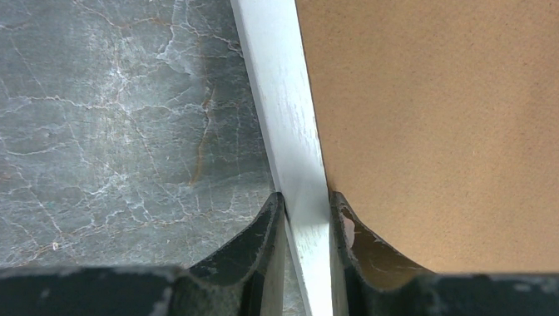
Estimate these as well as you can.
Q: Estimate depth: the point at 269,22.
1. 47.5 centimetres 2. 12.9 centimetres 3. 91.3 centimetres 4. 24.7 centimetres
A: 2. 12.9 centimetres
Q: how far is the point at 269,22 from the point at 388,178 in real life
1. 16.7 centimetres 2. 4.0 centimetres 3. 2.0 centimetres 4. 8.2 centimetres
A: 4. 8.2 centimetres
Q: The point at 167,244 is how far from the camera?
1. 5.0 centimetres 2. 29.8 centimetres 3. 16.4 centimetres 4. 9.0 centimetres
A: 3. 16.4 centimetres
